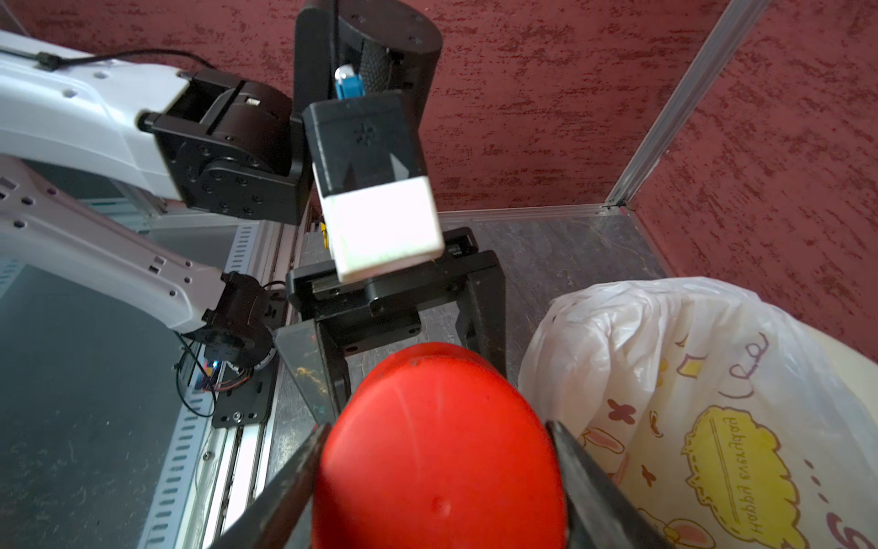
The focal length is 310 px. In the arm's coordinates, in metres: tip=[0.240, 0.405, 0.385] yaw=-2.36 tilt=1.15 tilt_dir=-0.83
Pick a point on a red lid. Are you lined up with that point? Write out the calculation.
Red lid: pixel (440, 464)
Spot straight below the gripper: (435, 444)
Error right in the image ≈ 0.000 m
Error up in the image ≈ -0.008 m
Image right, in the arm's axes = (cos(yaw), sin(yaw)) = (cos(-2.36), sin(-2.36)) = (-0.710, -0.704)
Image up, in the arm's axes = (-sin(yaw), cos(yaw)) = (0.704, -0.710)
Move = error right × image right + error up × image up = 0.000 × (-0.710, -0.704) + (-0.008) × (0.704, -0.710) = (-0.006, 0.006) m
Target = tip + move = (0.240, 0.405) + (-0.006, 0.006) = (0.234, 0.411) m
Distance to move = √((-0.006)² + 0.006²) = 0.008 m
Lined up (within 0.02 m)? 0.008 < 0.02, so yes
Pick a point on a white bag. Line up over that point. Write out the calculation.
White bag: pixel (711, 408)
Spot straight below the gripper: (435, 444)
Error right in the image ≈ 0.233 m
Error up in the image ≈ 0.055 m
Image right, in the arm's axes = (cos(yaw), sin(yaw)) = (cos(-2.36), sin(-2.36)) = (-0.710, -0.704)
Image up, in the arm's axes = (-sin(yaw), cos(yaw)) = (0.704, -0.710)
Move = error right × image right + error up × image up = 0.233 × (-0.710, -0.704) + 0.055 × (0.704, -0.710) = (-0.127, -0.203) m
Target = tip + move = (0.240, 0.405) + (-0.127, -0.203) = (0.113, 0.202) m
Distance to move = √((-0.127)² + (-0.203)²) = 0.239 m
Lined up to begin with (within 0.02 m)? 0.239 ≥ 0.02, so no
